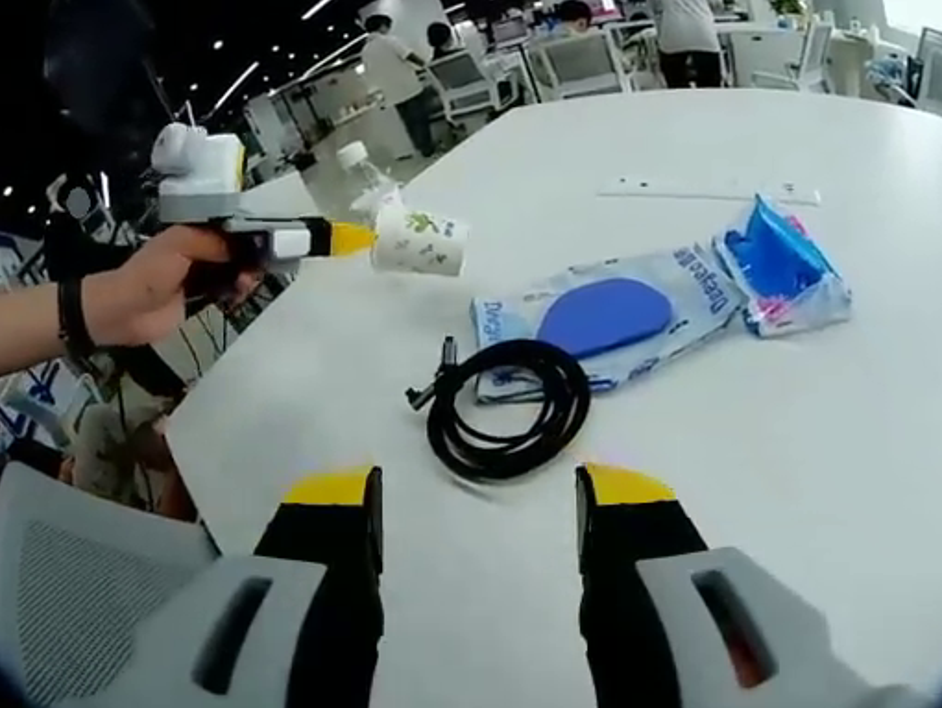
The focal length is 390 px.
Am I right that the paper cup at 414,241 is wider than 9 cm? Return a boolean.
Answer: False
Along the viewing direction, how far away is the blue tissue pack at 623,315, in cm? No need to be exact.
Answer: 29
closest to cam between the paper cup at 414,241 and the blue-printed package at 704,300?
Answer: blue-printed package
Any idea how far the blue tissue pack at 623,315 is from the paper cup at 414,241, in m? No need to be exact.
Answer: 0.18
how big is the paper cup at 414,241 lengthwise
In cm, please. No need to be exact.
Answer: 8
